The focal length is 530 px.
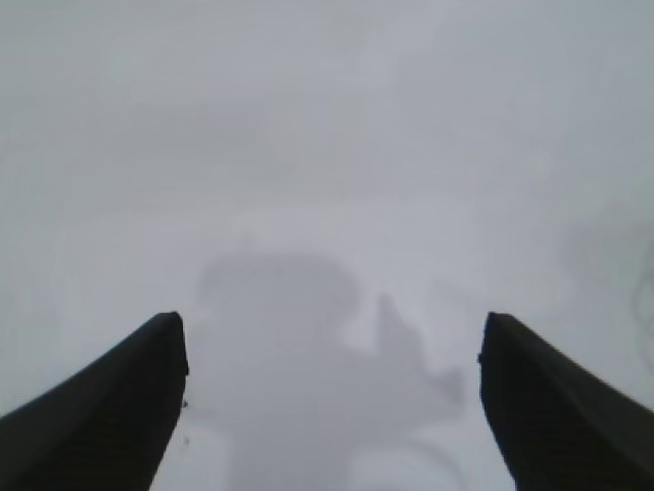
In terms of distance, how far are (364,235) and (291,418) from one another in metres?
0.104

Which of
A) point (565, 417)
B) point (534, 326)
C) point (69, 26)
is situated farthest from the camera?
point (69, 26)

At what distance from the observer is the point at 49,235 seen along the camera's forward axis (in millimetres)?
305

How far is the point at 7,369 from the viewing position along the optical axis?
29.4 centimetres

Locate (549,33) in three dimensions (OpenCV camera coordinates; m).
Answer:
(0.123, -0.113, 0.304)

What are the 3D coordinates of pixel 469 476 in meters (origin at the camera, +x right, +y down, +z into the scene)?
(0.068, 0.122, 0.266)

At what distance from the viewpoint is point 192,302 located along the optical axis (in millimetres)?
292

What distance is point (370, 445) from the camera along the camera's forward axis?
0.892 ft

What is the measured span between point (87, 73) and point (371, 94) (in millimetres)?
171

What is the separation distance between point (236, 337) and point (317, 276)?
55 mm

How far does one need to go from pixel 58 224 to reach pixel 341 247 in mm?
164

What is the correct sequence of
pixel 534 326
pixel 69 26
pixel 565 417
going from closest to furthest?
pixel 565 417 < pixel 534 326 < pixel 69 26

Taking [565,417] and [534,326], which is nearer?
[565,417]

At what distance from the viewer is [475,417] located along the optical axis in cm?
27.1

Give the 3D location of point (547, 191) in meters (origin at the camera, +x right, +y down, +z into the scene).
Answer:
(0.116, -0.022, 0.288)

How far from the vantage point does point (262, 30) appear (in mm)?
317

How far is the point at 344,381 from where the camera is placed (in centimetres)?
27.9

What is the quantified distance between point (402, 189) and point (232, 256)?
0.334 feet

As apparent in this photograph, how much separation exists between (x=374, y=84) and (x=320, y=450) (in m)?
0.203

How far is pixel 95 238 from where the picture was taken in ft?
0.993

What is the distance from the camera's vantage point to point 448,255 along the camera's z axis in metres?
0.286

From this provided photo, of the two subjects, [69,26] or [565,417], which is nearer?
[565,417]
